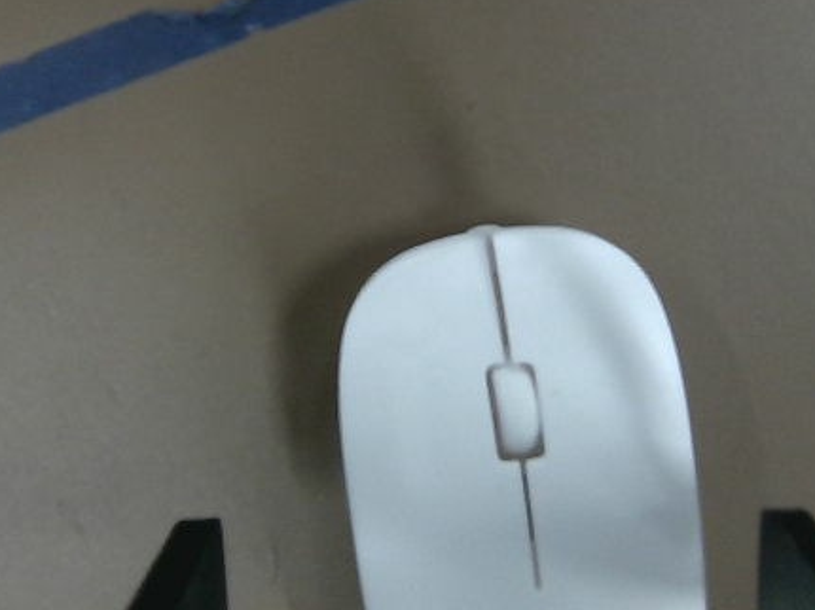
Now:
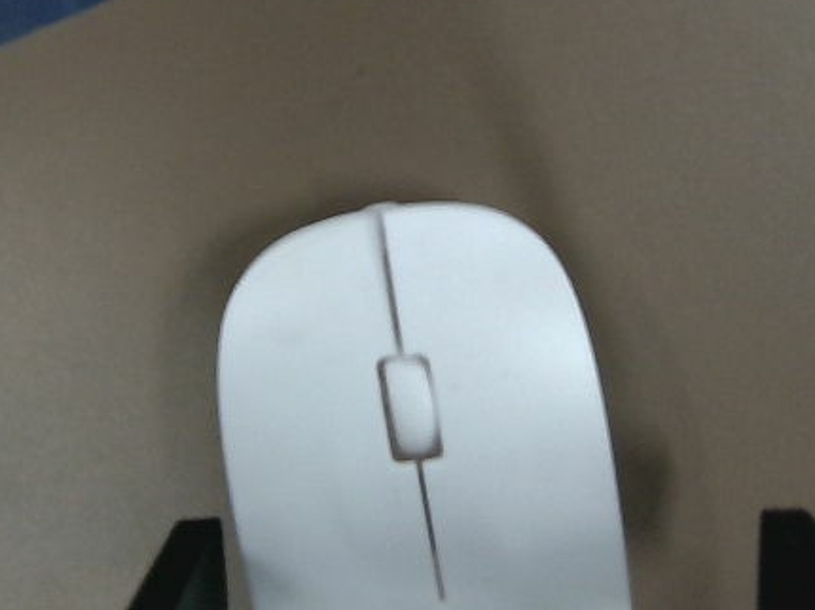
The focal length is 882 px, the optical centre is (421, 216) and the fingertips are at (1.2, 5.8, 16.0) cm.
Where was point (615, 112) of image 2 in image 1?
[696, 146]
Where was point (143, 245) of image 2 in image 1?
[264, 259]
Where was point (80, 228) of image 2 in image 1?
[209, 243]
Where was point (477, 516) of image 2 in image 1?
[573, 511]
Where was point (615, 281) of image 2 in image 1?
[690, 300]
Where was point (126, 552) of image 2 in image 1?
[227, 544]
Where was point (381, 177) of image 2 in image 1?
[484, 201]
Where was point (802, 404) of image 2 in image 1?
out of view
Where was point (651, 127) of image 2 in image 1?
[728, 161]
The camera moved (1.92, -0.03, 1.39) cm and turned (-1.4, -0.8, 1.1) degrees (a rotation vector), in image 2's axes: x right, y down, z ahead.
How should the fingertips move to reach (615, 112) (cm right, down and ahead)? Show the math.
In image 1: (696, 146)
Lens distortion: small
Corrected for the turn = (696, 146) rotated by (1.4, 0.8, -1.1) degrees = (709, 118)
Disparity in x = 709 - 615 = 94 px
Pixels from centre = 709 - 421 = 288 px
Depth = (focal length * move right - pixels from centre * move ahead) / disparity = (882 * 1.92 - 288 * 1.39) / 94 = (1693.44 - 400.32) / 94 = 1293.12 / 94 = 13.8 cm
Right of the camera = (x - centre x) * depth / focal length = (615 - 421) * 13.8 / 882 = 3.0 cm
Down from the camera = (y - centre y) * depth / focal length = (112 - 216) * 13.8 / 882 = -1.6 cm
From the fingertips = (right, down, depth) - fingertips = (3.0, -1.6, 13.8) - (1.2, 5.8, 16.0) = (1.8, -7.4, -2.2) cm
Between the fingers? no
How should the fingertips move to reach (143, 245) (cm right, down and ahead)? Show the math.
In image 1: (264, 259)
Lens distortion: small
Corrected for the turn = (264, 259) rotated by (1.4, 0.8, -1.1) degrees = (277, 240)
Disparity in x = 277 - 143 = 134 px
Pixels from centre = 277 - 421 = -144 px
Depth = (focal length * move right - pixels from centre * move ahead) / disparity = (882 * 1.92 - (-144) * 1.39) / 134 = (1693.44 - (-200.16)) / 134 = 1893.6 / 134 = 14.1 cm
Right of the camera = (x - centre x) * depth / focal length = (143 - 421) * 14.1 / 882 = -4.4 cm
Down from the camera = (y - centre y) * depth / focal length = (245 - 216) * 14.1 / 882 = 0.5 cm
From the fingertips = (right, down, depth) - fingertips = (-4.4, 0.5, 14.1) - (1.2, 5.8, 16.0) = (-5.6, -5.3, -1.9) cm
Between the fingers? no
